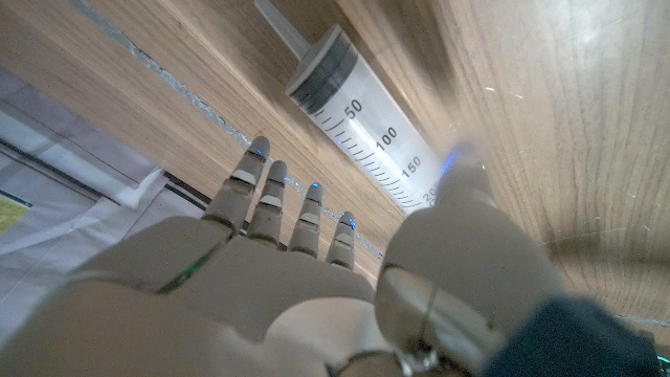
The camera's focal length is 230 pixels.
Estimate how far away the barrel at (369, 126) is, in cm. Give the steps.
True size ~ 4.4 cm
Edge pixels: (341, 149), (397, 104)
Size in the image = sqrt((397 - 341)**2 + (149 - 104)**2) = 72 px
Depth = focal length * true size / size in the image = 230 * 4.4 / 72 = 14.1 cm
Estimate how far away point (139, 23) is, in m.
0.188
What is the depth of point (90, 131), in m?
0.368
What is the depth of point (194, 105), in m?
0.252
